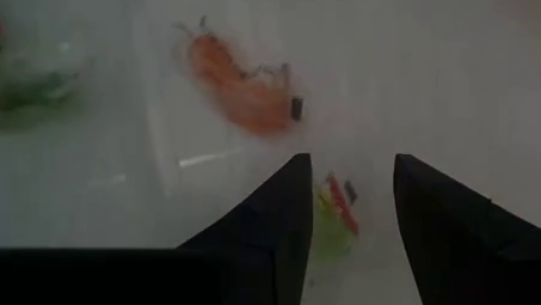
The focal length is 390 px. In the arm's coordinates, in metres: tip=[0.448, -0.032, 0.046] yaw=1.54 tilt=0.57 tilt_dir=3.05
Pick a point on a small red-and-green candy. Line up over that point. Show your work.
Small red-and-green candy: pixel (339, 212)
Where the gripper would land: (341, 173)
Gap right in the image ~ -0.002 m
Gap up in the image ~ -0.016 m
Image right, in the arm's axes = (cos(yaw), sin(yaw)) = (cos(1.54), sin(1.54)) = (0.031, 1.000)
Image up, in the arm's axes = (-sin(yaw), cos(yaw)) = (-1.000, 0.031)
Move = gap right * image right + gap up * image up = -0.002 * (0.031, 1.000) + (-0.016) * (-1.000, 0.031) = (0.016, -0.002) m
New position = tip + move = (0.448, -0.032) + (0.016, -0.002) = (0.464, -0.034) m
Distance to move = sqrt(0.016**2 + (-0.002)**2) = 0.016 m
Already lined up (within 0.02 m)? 0.016 < 0.02, so yes
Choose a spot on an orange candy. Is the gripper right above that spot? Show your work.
Orange candy: pixel (239, 90)
Where the gripper would land: (341, 173)
Gap right in the image ~ -0.043 m
Gap up in the image ~ 0.034 m
Image right, in the arm's axes = (cos(yaw), sin(yaw)) = (cos(1.54), sin(1.54)) = (0.031, 1.000)
Image up, in the arm's axes = (-sin(yaw), cos(yaw)) = (-1.000, 0.031)
Move = gap right * image right + gap up * image up = -0.043 * (0.031, 1.000) + 0.034 * (-1.000, 0.031) = (-0.035, -0.042) m
New position = tip + move = (0.448, -0.032) + (-0.035, -0.042) = (0.413, -0.074) m
Distance to move = sqrt((-0.035)**2 + (-0.042)**2) = 0.055 m
Lined up (within 0.02 m)? 0.055 >= 0.02, so no
